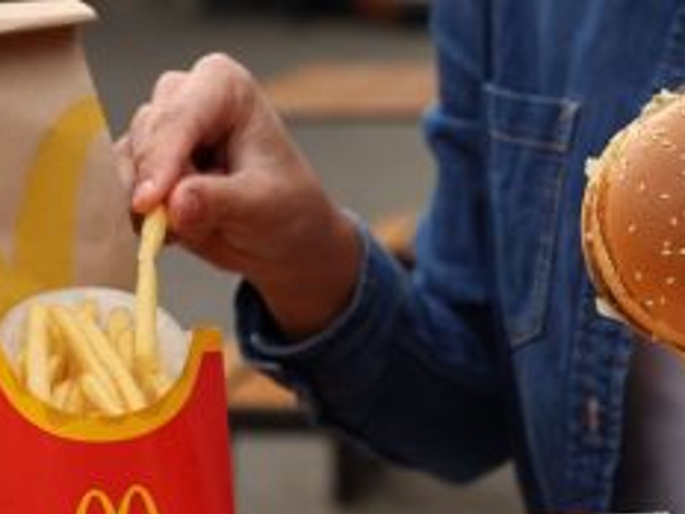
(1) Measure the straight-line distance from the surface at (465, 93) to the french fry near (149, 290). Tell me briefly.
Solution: Just about 0.38m.
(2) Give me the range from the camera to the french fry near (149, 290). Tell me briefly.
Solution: 1.13m.
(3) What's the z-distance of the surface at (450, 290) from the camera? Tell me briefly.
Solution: 1.50m or so.
